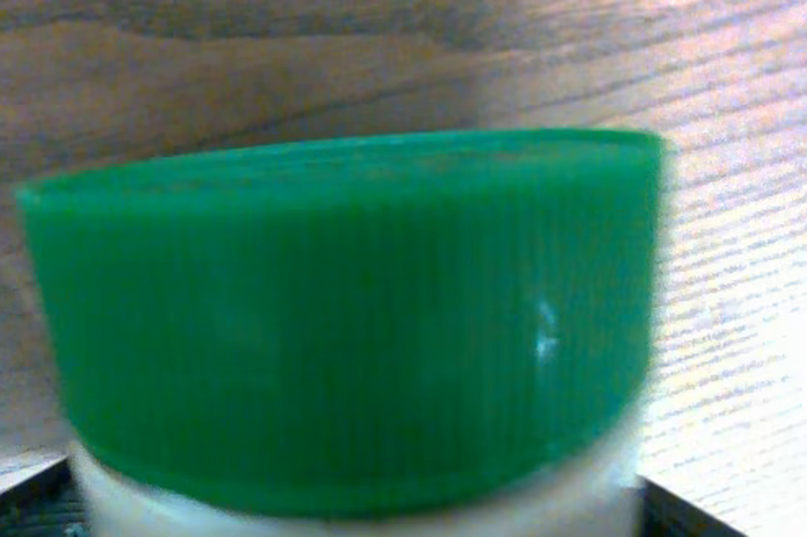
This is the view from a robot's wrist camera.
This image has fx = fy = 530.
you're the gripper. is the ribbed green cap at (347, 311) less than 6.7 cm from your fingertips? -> Yes
